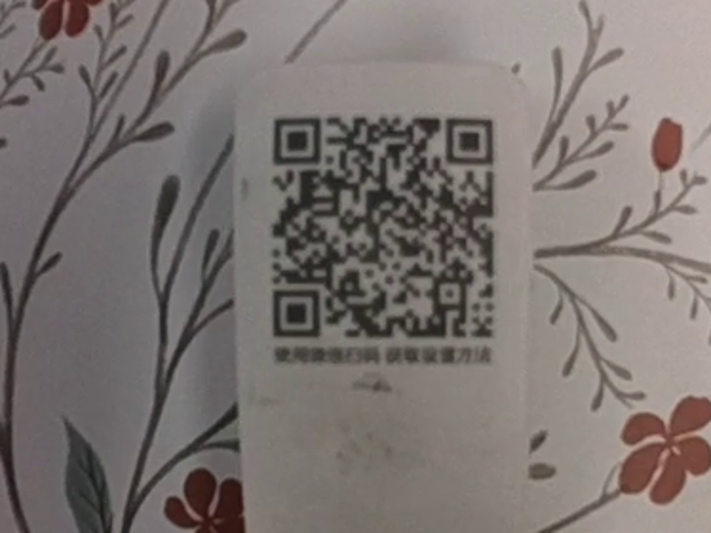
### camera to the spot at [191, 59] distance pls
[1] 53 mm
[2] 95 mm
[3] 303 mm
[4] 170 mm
2

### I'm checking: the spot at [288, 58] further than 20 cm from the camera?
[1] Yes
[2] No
2

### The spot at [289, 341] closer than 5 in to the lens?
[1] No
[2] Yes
2

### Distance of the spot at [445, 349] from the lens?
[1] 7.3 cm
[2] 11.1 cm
1

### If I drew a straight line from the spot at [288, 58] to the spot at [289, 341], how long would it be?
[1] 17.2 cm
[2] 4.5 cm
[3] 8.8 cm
2

